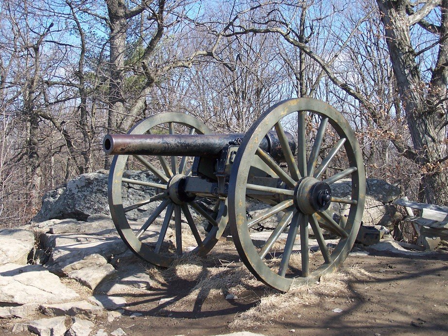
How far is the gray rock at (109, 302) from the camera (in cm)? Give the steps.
Edges: (88, 300), (126, 303)
Real size ~ 38.7 cm
Size in pixels = sqrt((126 - 88)**2 + (303 - 300)**2) = 38 px
Focal length ~ 440 px
Depth = focal length * real size / size in pixels = 440 * 38.7 / 38 = 448.1 cm
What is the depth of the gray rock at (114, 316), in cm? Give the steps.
Edges: (107, 319), (121, 312)
Real size ~ 15.3 cm
Size in pixels = sqrt((121 - 107)**2 + (319 - 312)**2) = 16 px
Depth = focal length * real size / size in pixels = 440 * 15.3 / 16 = 420.8 cm
